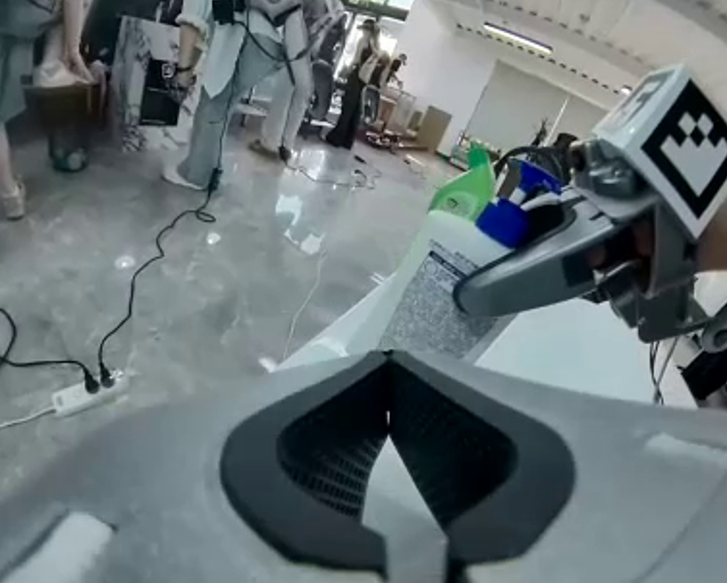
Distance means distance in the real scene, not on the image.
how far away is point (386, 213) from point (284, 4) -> 158.8 centimeters
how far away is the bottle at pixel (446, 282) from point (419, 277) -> 1.8 centimeters
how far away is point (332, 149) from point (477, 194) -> 317.8 centimeters
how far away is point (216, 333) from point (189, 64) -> 119.2 centimeters
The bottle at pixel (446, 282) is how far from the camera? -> 17.7 centimeters
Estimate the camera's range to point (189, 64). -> 98.3 centimeters
